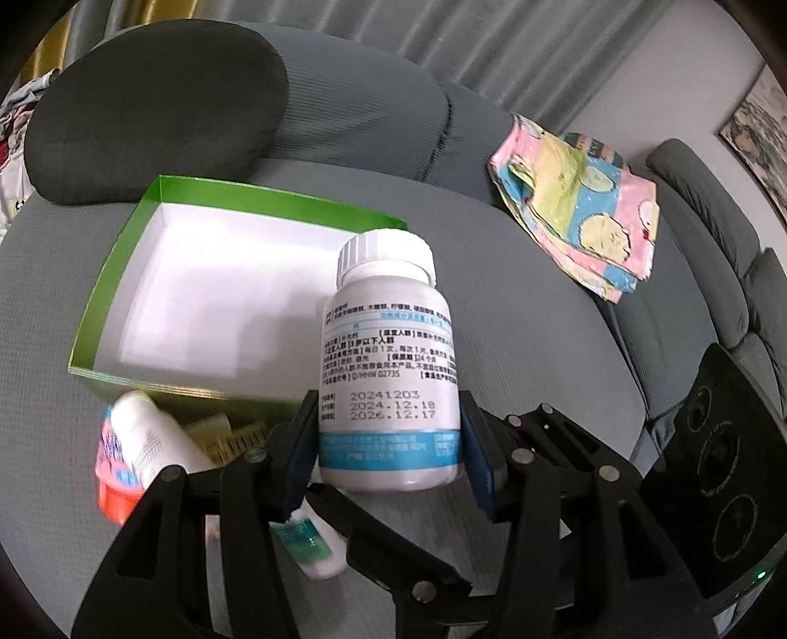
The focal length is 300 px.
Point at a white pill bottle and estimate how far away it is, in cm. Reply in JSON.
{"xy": [389, 395], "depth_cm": 8.1}
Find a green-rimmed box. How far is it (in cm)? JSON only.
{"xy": [214, 287], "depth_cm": 24.5}
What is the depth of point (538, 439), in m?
0.113
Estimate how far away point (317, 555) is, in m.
0.139
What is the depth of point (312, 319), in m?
0.278
